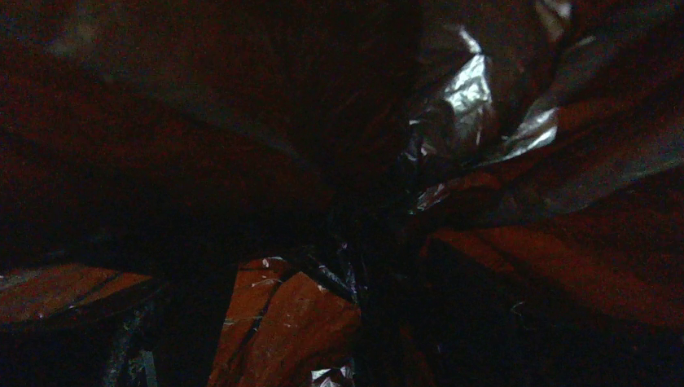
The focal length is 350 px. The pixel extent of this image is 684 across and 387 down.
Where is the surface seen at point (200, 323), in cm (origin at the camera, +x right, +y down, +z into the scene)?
(-4.3, 4.0, 10.7)

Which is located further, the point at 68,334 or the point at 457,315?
the point at 457,315

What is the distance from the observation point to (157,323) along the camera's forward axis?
3.22 inches

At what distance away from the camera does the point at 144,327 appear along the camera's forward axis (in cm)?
7.6

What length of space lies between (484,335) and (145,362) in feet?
0.27

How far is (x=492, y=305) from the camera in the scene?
87mm

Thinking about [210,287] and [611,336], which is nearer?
[611,336]

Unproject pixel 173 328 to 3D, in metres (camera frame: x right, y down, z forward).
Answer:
(-0.043, 0.035, 0.089)

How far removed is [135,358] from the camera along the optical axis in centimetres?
7.3

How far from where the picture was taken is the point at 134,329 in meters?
0.07

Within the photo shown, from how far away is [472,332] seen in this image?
100 millimetres

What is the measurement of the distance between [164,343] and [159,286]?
0.01m

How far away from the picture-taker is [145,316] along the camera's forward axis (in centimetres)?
7.7

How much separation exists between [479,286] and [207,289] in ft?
0.27

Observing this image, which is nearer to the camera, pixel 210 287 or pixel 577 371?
pixel 577 371

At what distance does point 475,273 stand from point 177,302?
0.274 ft

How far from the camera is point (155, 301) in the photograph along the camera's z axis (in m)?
0.08

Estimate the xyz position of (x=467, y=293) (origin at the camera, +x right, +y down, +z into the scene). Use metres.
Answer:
(0.037, 0.029, 0.103)

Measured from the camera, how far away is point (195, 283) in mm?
104

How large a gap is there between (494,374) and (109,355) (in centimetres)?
8.5
